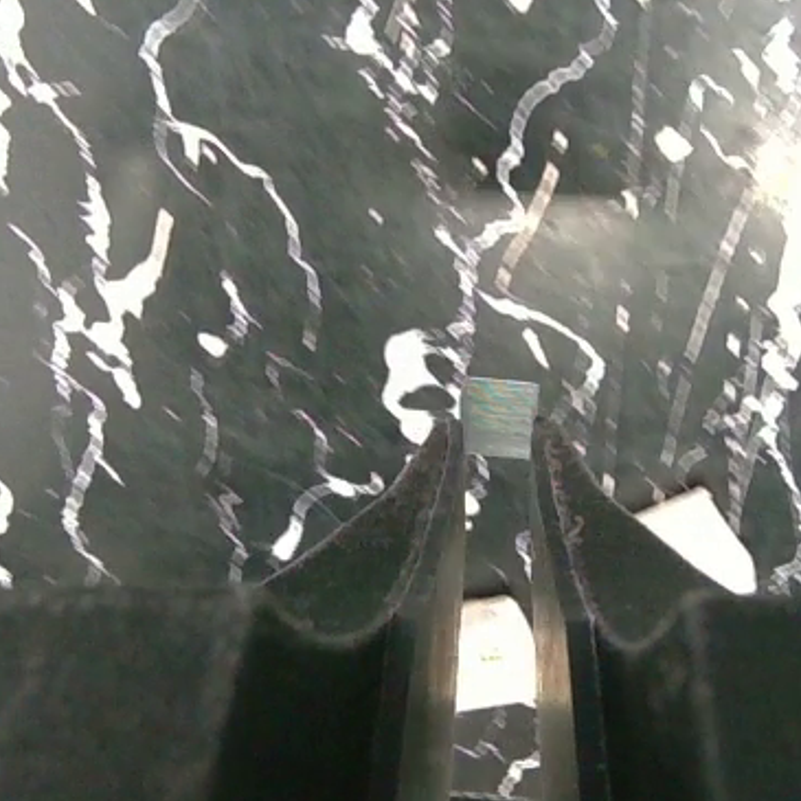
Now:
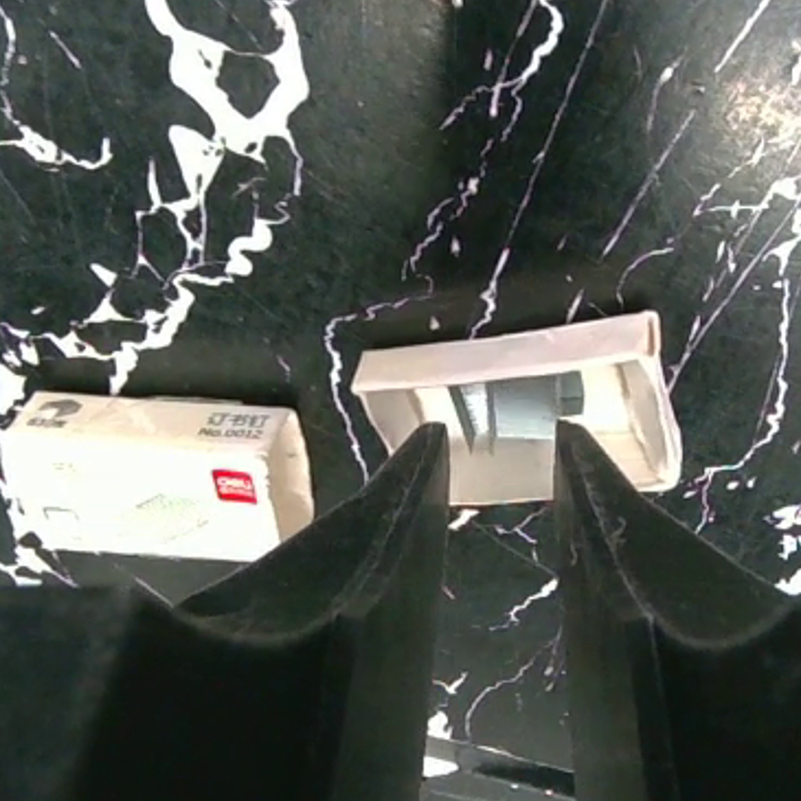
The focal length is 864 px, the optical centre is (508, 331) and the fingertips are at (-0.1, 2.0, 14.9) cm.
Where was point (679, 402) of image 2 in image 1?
[744, 536]
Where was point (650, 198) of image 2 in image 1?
[680, 428]
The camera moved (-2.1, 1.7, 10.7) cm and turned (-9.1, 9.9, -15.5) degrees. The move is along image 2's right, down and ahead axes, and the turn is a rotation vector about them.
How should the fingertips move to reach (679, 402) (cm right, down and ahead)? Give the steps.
Same point in image 1: (744, 536)
Lens distortion: small
With the camera's turn undone = (744, 536) rotated by (9.1, -9.9, 15.5) degrees = (545, 426)
Parallax in x = 545 − 679 = -134 px
Pixels from centre = 545 − 508 = 37 px
Depth = (focal length × move right − pixels from centre × move ahead) / parallax = (864 × (-2.1) − 37 × 10.7) / (-134) = (-1814.4 − 395.9) / (-134) = -2210.3 / (-134) = 16.5 cm
Right of the camera = (x − centre x) × depth / focal length = (679 − 508) × 16.5 / 864 = 3.3 cm
Down from the camera = (y − centre y) × depth / focal length = (402 − 331) × 16.5 / 864 = 1.4 cm
From the fingertips = (right, down, depth) − fingertips = (3.3, 1.4, 16.5) − (-0.1, 2.0, 14.9) = (3.4, -0.6, 1.6) cm
Between the fingers? maybe
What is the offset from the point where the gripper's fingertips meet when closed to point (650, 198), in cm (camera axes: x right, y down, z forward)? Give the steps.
Same point in image 1: (680, 428)
Lens distortion: small
With the camera's turn undone = (680, 428) rotated by (9.1, -9.9, 15.5) degrees = (516, 313)
Parallax in x = 516 − 650 = -134 px
Pixels from centre = 516 − 508 = 8 px
Depth = (focal length × move right − pixels from centre × move ahead) / parallax = (864 × (-2.1) − 8 × 10.7) / (-134) = (-1814.4 − 85.6) / (-134) = -1900 / (-134) = 14.2 cm
Right of the camera = (x − centre x) × depth / focal length = (650 − 508) × 14.2 / 864 = 2.3 cm
Down from the camera = (y − centre y) × depth / focal length = (198 − 331) × 14.2 / 864 = -2.2 cm
From the fingertips = (right, down, depth) − fingertips = (2.3, -2.2, 14.2) − (-0.1, 2.0, 14.9) = (2.4, -4.2, -0.7) cm
Between the fingers? no
